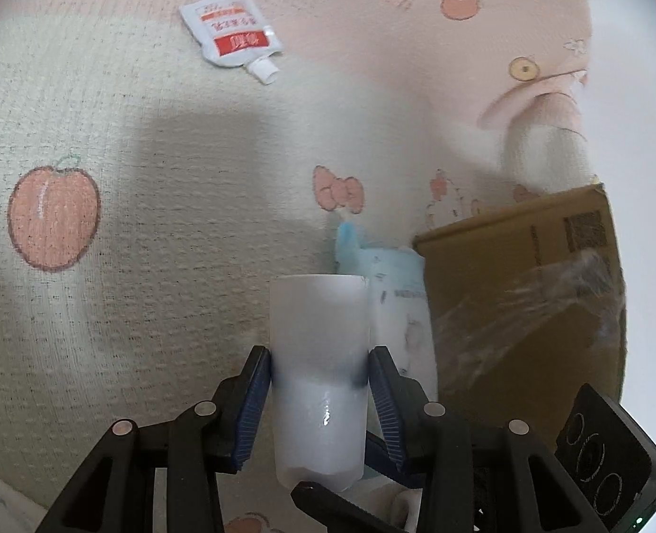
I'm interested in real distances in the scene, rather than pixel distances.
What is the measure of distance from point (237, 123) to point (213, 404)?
168 millimetres

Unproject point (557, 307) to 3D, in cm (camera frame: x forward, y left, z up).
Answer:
(17.4, -18.0, -3.0)

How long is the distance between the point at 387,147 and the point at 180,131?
21.0 centimetres

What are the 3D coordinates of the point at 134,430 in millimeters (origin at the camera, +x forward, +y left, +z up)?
(61, 57, -47)

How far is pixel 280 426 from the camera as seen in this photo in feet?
0.359

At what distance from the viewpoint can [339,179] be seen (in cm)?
22.7

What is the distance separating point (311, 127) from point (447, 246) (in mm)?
159

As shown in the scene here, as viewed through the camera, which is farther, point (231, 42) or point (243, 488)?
point (231, 42)

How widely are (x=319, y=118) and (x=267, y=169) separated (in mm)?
80

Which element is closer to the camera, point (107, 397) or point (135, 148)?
point (107, 397)

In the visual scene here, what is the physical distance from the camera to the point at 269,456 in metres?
0.147

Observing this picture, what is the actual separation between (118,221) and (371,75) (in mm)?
309

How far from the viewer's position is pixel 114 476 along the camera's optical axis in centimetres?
4.2

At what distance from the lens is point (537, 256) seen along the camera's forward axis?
18.6 centimetres

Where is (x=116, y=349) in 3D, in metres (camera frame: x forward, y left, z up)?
(0.107, 0.100, -0.038)

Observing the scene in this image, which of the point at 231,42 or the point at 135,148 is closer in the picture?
the point at 135,148

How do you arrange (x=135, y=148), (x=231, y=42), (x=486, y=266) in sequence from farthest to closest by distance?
(x=486, y=266) > (x=231, y=42) > (x=135, y=148)

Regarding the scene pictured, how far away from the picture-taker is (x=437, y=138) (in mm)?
377

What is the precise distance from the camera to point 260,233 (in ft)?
0.567

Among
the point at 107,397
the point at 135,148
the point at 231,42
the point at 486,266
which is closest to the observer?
the point at 107,397

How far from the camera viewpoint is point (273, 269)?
0.573 feet

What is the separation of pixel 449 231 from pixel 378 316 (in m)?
0.130

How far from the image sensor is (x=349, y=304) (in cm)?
11.3
